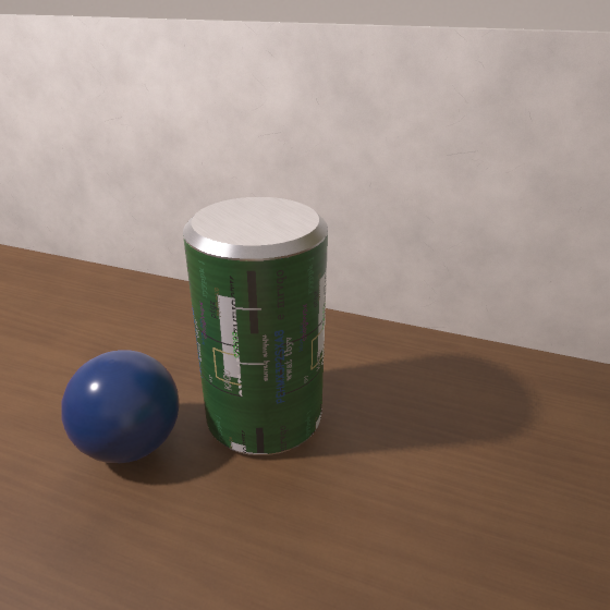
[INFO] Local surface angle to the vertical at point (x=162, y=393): 28°
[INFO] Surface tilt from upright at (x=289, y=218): 90°
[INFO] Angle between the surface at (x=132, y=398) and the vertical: 42°
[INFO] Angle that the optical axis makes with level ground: 32°
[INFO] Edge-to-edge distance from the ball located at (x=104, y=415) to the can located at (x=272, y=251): 13 millimetres
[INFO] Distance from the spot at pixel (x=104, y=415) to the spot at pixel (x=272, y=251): 110 millimetres
